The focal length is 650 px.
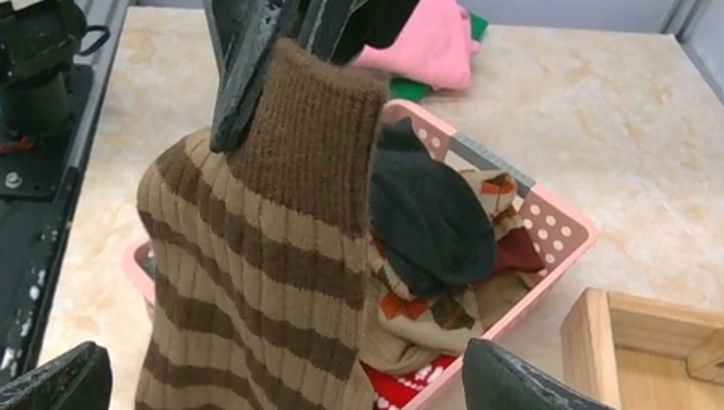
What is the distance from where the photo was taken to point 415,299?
1.518 ft

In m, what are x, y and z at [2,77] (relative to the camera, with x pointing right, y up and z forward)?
(-0.299, 0.106, 0.525)

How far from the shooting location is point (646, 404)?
1.619 ft

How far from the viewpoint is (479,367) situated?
0.139 m

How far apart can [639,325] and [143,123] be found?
484 millimetres

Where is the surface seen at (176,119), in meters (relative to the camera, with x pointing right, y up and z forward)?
(-0.189, 0.086, 0.656)

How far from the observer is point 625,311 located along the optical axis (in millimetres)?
496

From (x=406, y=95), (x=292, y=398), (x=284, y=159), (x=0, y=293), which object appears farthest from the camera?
(x=406, y=95)

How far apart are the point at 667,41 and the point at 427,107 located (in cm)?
38.4

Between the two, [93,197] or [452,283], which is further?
[93,197]

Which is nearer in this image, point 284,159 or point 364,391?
point 284,159

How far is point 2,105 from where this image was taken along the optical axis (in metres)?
0.564

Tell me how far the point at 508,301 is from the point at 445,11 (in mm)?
366

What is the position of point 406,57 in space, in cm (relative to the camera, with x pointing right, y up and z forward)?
(4.4, 15.0, 69.5)

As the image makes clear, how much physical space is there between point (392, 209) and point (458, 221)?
0.054 m

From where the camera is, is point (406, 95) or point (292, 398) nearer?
point (292, 398)

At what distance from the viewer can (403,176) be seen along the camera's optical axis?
47.6 centimetres

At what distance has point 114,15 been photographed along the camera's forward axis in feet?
2.529

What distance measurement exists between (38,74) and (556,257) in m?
0.459

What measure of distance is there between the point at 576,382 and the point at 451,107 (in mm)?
350

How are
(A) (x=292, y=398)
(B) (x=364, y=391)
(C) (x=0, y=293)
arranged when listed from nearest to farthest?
1. (A) (x=292, y=398)
2. (B) (x=364, y=391)
3. (C) (x=0, y=293)

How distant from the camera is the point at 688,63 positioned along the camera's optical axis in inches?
34.17

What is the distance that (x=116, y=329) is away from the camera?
18.68 inches
